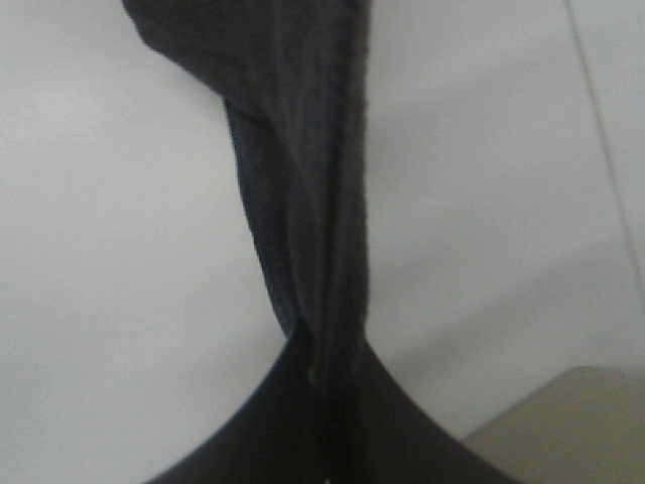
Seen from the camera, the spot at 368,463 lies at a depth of 64 mm.
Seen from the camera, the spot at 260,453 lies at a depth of 66 mm.
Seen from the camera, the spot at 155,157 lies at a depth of 294 mm.
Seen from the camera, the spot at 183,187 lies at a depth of 300 mm.
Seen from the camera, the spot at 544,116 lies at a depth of 361 mm.
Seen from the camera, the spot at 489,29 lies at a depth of 343 mm.
